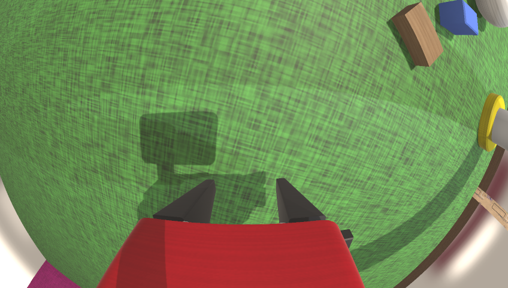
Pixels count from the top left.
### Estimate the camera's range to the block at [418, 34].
3.5 inches

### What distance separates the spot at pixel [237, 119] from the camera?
5.3 inches

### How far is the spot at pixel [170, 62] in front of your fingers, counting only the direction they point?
1.0 inches

